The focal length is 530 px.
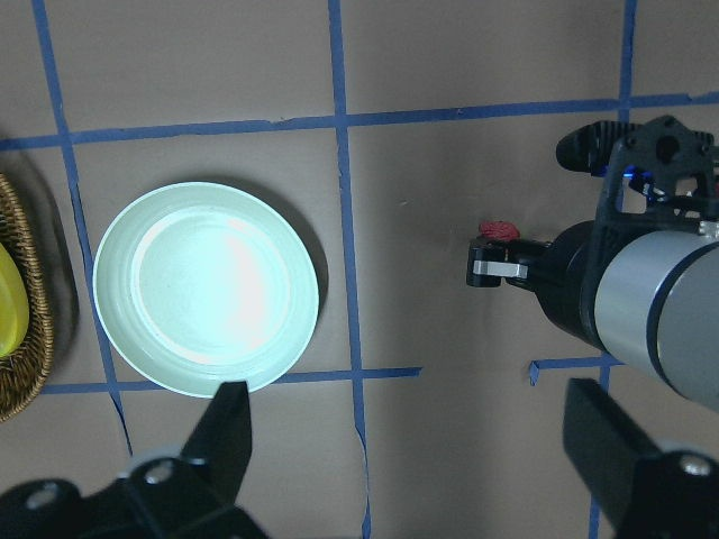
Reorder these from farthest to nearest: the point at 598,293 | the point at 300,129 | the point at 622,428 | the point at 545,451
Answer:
the point at 545,451
the point at 300,129
the point at 598,293
the point at 622,428

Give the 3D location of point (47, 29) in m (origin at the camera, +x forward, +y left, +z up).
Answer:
(0.425, 0.261, 0.194)

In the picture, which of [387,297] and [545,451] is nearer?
[387,297]

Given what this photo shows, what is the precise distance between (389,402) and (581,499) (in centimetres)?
23.1

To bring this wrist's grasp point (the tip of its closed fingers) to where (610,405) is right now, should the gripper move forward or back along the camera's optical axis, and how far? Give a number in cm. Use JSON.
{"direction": "back", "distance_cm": 3.4}

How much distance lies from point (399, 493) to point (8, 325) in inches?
15.78

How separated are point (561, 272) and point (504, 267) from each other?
0.153 ft

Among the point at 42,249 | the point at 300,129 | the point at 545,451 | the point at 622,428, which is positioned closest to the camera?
the point at 622,428

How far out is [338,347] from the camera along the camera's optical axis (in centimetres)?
50.0

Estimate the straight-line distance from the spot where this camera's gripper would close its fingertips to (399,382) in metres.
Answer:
0.359

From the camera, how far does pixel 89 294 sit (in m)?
0.486

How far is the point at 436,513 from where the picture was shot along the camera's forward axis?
0.551 meters

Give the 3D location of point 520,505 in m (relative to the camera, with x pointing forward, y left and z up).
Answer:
(0.548, -0.159, -0.250)

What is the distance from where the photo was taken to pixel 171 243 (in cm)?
46.7

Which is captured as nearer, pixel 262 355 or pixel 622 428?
pixel 622 428

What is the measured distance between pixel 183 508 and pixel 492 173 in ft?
1.354

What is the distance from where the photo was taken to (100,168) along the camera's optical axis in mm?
455

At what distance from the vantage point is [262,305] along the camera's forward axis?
482mm

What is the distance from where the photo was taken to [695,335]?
0.205 m

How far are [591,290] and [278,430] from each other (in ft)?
1.186

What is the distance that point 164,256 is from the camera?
47.0 centimetres

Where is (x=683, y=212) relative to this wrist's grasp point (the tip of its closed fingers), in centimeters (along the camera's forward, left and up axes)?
(11.6, -15.4, 6.7)

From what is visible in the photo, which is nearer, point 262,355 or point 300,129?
point 300,129

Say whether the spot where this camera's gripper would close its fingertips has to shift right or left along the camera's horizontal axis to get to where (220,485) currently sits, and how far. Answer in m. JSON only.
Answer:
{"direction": "left", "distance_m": 0.044}

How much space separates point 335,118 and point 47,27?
244 millimetres

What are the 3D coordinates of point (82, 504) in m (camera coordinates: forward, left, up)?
(0.097, 0.053, -0.044)

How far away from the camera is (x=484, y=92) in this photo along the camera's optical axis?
1.436 feet
